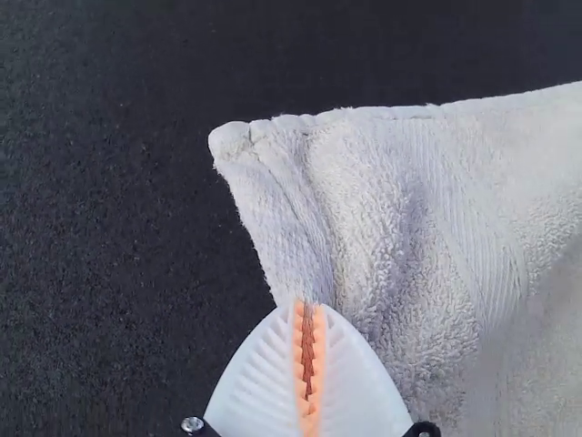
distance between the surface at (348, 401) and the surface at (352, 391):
0.2 cm
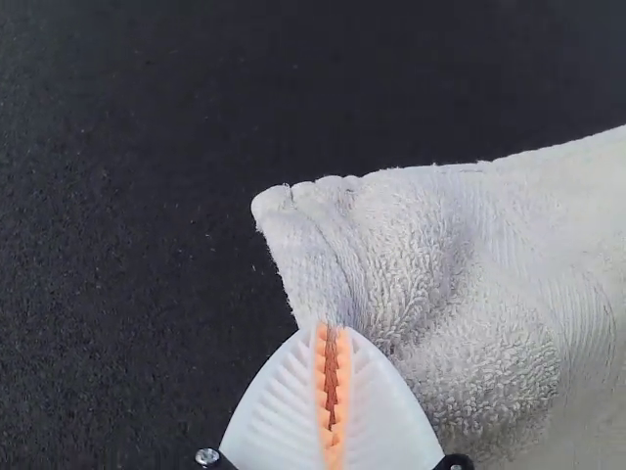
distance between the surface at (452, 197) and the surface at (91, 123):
15.5 cm
